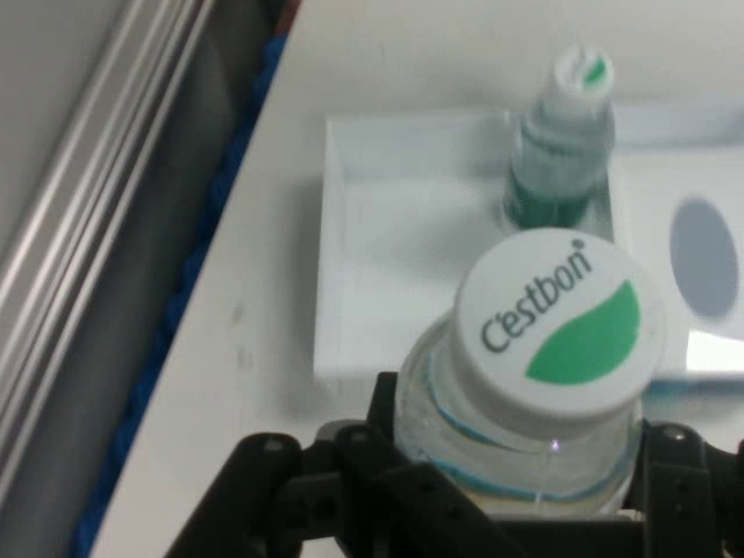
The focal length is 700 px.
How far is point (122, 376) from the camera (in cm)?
76.3
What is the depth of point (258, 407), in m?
0.52
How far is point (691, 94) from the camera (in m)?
0.58
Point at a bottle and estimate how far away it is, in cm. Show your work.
Position in the image: (564, 142)
Edge pixels: (518, 130), (611, 150)
Size in pixels = √((611 - 518)² + (150 - 130)²) = 95 px
Real size ≈ 5.6 cm
Distance from the camera = focal length · real size / size in pixels = 700 · 5.6 / 95 = 41.3 cm
